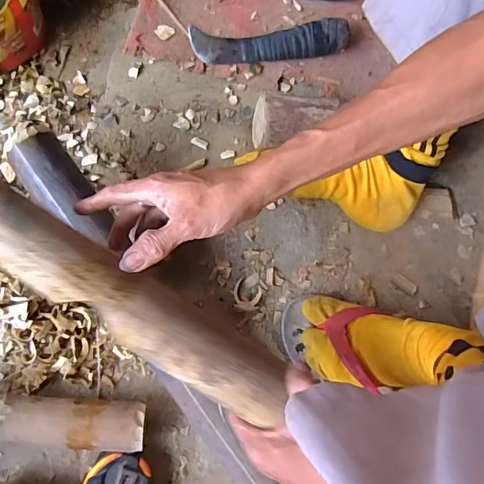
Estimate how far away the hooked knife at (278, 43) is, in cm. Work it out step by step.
Edge pixels: (190, 46), (350, 38)
Actual size parallel to the image plane ~ 21.4 cm
Size in pixels = sqrt((350 - 190)**2 + (46 - 38)**2) = 160 px
Focal length ~ 450 px
Distance = focal length * actual size / size in pixels = 450 * 21.4 / 160 = 60.2 cm
